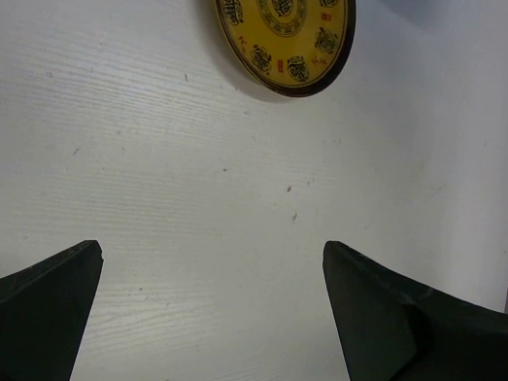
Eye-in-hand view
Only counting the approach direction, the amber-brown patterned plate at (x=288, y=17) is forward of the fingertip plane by 23.2 cm.
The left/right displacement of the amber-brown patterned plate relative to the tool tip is 5.3 cm to the right.
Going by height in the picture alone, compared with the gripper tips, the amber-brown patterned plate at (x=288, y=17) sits higher.
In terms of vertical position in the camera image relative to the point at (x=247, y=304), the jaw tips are further up.
